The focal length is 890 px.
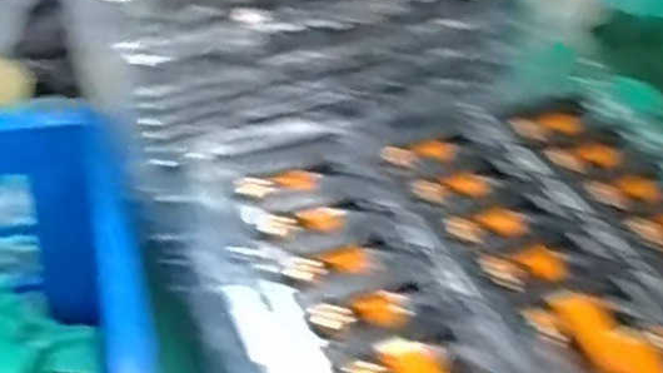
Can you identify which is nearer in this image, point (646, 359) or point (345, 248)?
point (646, 359)

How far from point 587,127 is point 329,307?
21.9 cm

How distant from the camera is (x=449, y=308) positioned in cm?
39.0

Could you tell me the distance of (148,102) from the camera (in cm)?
50.7

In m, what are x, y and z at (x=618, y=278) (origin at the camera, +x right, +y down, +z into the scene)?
(0.130, 0.041, 0.415)

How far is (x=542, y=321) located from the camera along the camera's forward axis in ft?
1.272

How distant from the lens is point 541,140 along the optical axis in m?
0.506

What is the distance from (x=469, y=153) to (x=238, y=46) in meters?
0.146

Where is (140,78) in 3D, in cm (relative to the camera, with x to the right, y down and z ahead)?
(-11.0, -6.2, 50.4)

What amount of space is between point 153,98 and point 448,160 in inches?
6.77

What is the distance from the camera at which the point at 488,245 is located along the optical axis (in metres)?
0.430

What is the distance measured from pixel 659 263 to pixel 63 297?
0.487 meters

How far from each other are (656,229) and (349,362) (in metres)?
0.181

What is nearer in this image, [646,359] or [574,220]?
[646,359]

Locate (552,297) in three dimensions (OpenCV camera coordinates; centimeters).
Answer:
(9.6, 4.8, 40.0)

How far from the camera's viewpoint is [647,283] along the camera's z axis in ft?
1.353

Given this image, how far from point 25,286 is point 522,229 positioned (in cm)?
45.1

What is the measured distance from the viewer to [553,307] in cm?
39.5

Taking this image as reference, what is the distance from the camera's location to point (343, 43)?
0.524 m

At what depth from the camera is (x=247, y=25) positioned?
20.19 inches
